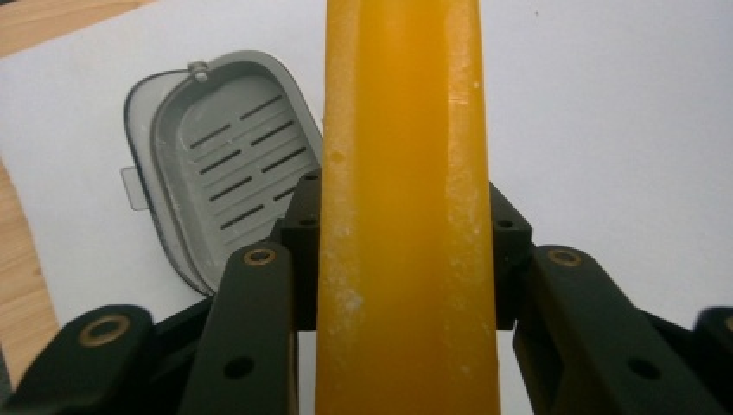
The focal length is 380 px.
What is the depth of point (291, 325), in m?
0.060
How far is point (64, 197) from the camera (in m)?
0.219
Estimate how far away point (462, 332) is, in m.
0.070
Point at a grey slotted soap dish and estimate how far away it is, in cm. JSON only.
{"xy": [225, 144], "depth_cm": 19.8}
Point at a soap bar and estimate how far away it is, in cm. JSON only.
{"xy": [405, 280], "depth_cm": 7.1}
